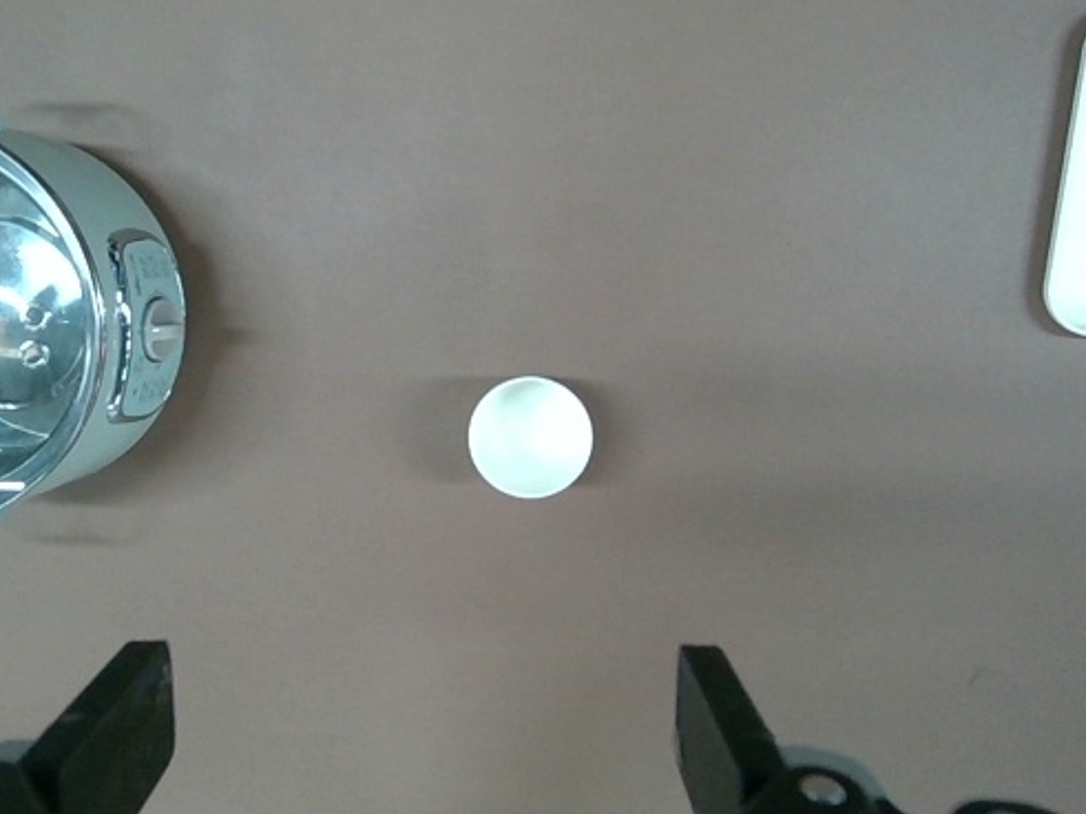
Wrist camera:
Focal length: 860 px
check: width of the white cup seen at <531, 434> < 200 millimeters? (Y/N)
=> Y
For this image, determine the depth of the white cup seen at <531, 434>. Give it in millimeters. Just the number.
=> 538
